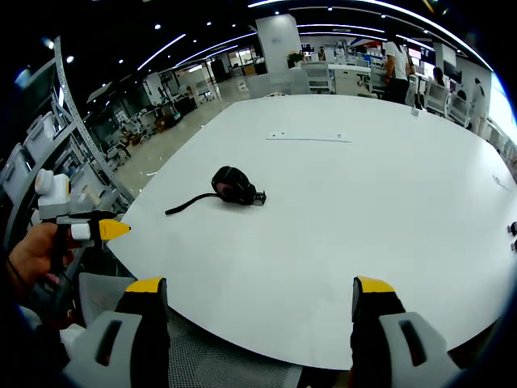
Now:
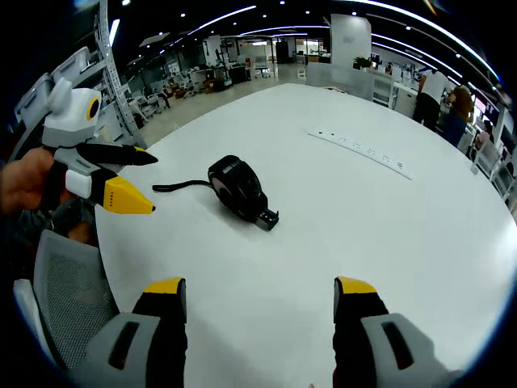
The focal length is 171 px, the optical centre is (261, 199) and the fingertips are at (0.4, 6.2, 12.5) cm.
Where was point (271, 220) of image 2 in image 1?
[262, 197]
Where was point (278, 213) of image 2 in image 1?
[264, 192]
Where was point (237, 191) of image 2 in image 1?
[236, 186]
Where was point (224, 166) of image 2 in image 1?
[223, 174]
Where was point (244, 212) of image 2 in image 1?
[244, 199]
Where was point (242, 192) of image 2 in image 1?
[240, 185]
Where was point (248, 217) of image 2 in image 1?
[247, 201]
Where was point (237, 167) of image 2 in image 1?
[231, 171]
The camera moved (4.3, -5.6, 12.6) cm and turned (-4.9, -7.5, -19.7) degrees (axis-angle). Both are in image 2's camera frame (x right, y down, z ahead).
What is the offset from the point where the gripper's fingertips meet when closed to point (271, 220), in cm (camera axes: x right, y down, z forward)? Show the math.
In image 1: (262, 197)
Lens distortion: small
Corrected for the turn = (262, 197) rotated by (4.9, 7.5, 19.7) degrees = (287, 187)
Parallax in y = 187 − 220 = -33 px
Pixels from centre = 187 − 199 = -12 px
Depth = (focal length × move down − pixels from centre × move ahead) ÷ parallax = (171 × (-5.6) − (-12) × 12.6) ÷ (-33) = (-957.6 − (-151.2)) ÷ (-33) = -806.4 ÷ (-33) = 24.4 cm
Right of the camera = (x − centre x) × depth ÷ focal length = (271 − 261) × 24.4 ÷ 171 = 1.4 cm
Down from the camera = (y − centre y) × depth ÷ focal length = (220 − 199) × 24.4 ÷ 171 = 3.0 cm
From the fingertips = (right, down, depth) − fingertips = (1.4, 3.0, 24.4) − (0.4, 6.2, 12.5) = (1.0, -3.2, 11.9) cm
Between the fingers? no
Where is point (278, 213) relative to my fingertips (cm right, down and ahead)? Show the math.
In image 1: (264, 192)
Lens distortion: small
Corrected for the turn = (264, 192) rotated by (4.9, 7.5, 19.7) degrees = (291, 183)
Parallax in y = 183 − 213 = -30 px
Pixels from centre = 183 − 199 = -16 px
Depth = (focal length × move down − pixels from centre × move ahead) ÷ parallax = (171 × (-5.6) − (-16) × 12.6) ÷ (-30) = (-957.6 − (-201.6)) ÷ (-30) = -756 ÷ (-30) = 25.2 cm
Right of the camera = (x − centre x) × depth ÷ focal length = (278 − 261) × 25.2 ÷ 171 = 2.5 cm
Down from the camera = (y − centre y) × depth ÷ focal length = (213 − 199) × 25.2 ÷ 171 = 2.1 cm
From the fingertips = (right, down, depth) − fingertips = (2.5, 2.1, 25.2) − (0.4, 6.2, 12.5) = (2.1, -4.1, 12.7) cm
Between the fingers? no
